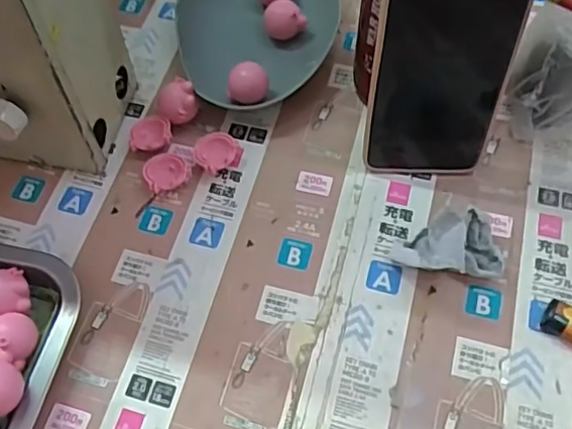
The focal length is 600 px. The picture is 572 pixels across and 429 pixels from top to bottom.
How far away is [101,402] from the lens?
0.34 meters

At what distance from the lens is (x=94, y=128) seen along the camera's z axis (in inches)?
15.25

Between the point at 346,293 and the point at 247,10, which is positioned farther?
the point at 247,10

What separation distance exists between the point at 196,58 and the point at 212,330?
204 mm

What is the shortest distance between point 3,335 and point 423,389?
0.24 metres

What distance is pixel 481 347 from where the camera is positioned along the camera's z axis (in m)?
0.35

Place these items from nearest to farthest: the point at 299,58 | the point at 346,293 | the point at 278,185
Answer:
the point at 346,293
the point at 278,185
the point at 299,58

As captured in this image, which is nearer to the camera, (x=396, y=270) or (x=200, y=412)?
(x=200, y=412)

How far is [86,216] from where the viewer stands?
0.40 m

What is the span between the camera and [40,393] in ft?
1.05

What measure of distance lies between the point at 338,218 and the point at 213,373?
128mm

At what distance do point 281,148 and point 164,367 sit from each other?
0.17m

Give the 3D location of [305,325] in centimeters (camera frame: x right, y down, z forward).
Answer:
(1.1, 6.7, 36.0)

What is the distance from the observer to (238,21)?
0.46 meters

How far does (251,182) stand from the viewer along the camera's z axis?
16.20 inches

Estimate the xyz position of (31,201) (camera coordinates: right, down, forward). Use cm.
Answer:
(-17.4, -0.9, 40.1)

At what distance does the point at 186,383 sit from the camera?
0.34 m

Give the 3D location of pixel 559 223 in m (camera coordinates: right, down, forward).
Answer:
(0.174, 0.006, 0.393)

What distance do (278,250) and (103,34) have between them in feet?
0.58

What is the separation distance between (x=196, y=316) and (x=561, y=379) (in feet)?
0.69

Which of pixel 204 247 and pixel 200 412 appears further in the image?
pixel 204 247

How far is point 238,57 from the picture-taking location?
45.4cm

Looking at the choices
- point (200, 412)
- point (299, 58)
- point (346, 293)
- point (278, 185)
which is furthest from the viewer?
point (299, 58)
